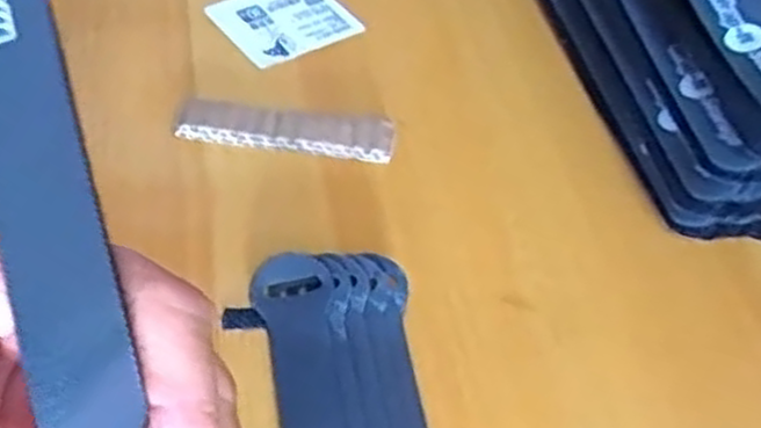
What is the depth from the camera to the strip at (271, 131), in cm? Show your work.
Edges: (176, 120), (394, 142)
Physical size across the view ≈ 8.8 cm
Apparent size = √((394 - 176)² + (142 - 120)²) = 219 px
Focal length ≈ 870 px
Distance from the camera = focal length · physical size / apparent size = 870 · 8.8 / 219 = 35.0 cm
